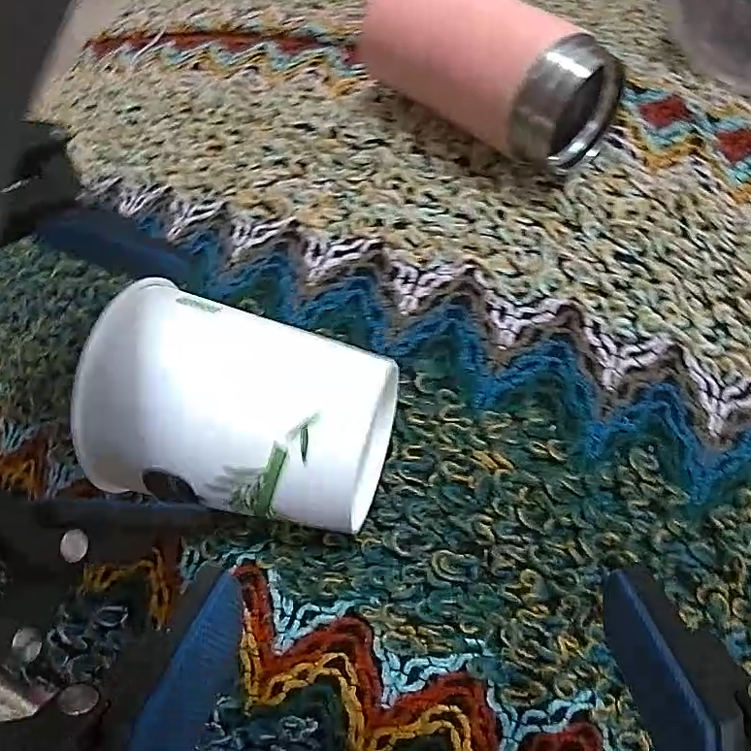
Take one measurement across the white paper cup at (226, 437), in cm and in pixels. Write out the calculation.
True size ≈ 5.7 cm
Opposite edges: (215, 508), (248, 314)
Size in pixels = √((248 - 215)² + (508 - 314)²) = 197 px
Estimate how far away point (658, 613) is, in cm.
9.5
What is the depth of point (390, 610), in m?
0.188
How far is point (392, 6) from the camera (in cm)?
20.8
